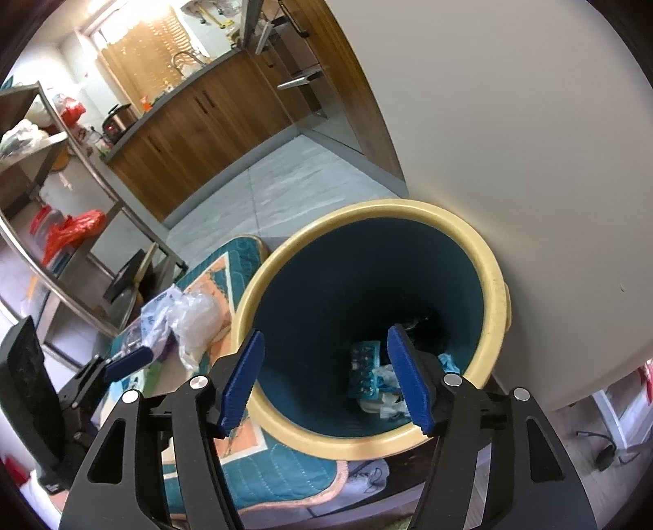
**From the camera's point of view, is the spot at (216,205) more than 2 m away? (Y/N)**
N.

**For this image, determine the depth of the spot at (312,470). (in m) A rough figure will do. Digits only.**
0.17

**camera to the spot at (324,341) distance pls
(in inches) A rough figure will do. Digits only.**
14

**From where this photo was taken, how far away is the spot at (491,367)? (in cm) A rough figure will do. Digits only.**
12

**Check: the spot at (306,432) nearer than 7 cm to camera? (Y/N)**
N.

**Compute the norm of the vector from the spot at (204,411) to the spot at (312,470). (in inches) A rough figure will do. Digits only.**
7

